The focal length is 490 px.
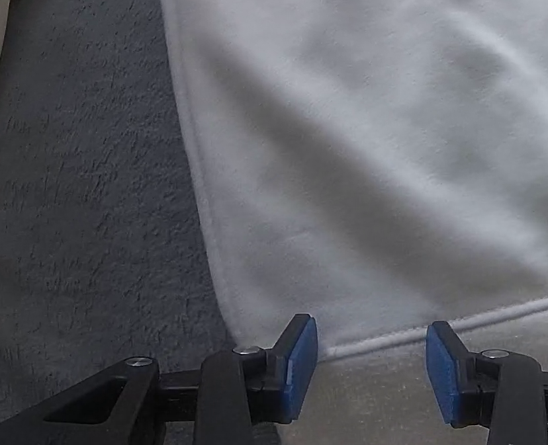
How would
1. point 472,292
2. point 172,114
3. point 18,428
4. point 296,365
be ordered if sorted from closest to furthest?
point 18,428 → point 296,365 → point 472,292 → point 172,114

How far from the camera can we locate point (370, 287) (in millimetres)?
163

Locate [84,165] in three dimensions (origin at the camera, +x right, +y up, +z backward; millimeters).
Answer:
(-84, 24, -205)

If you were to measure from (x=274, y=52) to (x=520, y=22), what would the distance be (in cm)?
10.3

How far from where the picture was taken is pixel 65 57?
0.219 metres

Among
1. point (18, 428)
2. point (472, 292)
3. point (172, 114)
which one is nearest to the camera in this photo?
point (18, 428)

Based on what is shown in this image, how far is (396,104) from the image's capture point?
175mm

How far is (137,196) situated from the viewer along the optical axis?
0.198m

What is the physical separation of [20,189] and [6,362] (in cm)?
7.8

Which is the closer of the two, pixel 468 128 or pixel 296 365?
pixel 296 365

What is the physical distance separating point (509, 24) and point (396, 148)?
7.6cm

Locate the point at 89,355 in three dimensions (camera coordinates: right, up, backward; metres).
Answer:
(-0.079, -0.054, -0.191)

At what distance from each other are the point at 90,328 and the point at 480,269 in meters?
0.155

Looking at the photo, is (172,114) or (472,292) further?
(172,114)

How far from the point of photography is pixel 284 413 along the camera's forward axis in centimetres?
9.8

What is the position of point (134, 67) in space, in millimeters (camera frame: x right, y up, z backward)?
(-65, 69, -210)

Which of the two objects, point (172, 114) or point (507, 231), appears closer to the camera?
point (507, 231)

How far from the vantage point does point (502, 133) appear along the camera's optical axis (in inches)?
6.57

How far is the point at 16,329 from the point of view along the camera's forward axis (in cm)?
19.9

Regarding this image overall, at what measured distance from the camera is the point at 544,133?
0.165 m

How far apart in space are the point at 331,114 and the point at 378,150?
22 mm

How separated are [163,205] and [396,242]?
9.2 centimetres

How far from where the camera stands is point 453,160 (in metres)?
0.168
